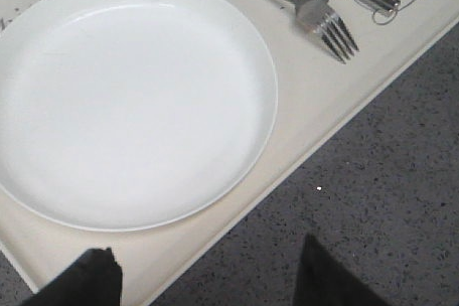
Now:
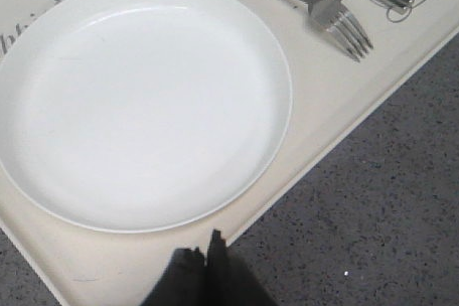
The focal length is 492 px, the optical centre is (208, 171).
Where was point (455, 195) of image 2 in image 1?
[437, 197]
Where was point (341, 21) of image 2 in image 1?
[328, 23]
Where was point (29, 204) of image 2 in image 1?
[11, 202]
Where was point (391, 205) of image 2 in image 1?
[373, 207]
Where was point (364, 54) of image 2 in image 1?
[350, 56]
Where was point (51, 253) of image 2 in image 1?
[33, 251]
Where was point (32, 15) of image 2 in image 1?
[17, 10]
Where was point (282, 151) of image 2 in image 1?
[267, 151]
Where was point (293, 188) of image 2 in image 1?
[277, 188]
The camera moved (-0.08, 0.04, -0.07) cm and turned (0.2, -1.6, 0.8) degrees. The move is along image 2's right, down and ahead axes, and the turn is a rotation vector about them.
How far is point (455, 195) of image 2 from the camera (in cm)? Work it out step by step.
Match in image 1: (437, 197)
Lens distortion: small
With the camera's turn undone = (437, 197) rotated by (-0.2, 1.6, -0.8) degrees = (454, 196)
Parallax in x = 454 - 455 = -1 px, too small to triangulate
Estimated depth ≈ 28.7 cm
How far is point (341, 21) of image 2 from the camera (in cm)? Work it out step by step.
Match in image 1: (328, 23)
Lens distortion: small
With the camera's turn undone = (328, 23) rotated by (-0.2, 1.6, -0.8) degrees = (340, 22)
Parallax in x = 340 - 341 = -1 px, too small to triangulate
Estimated depth ≈ 32.7 cm
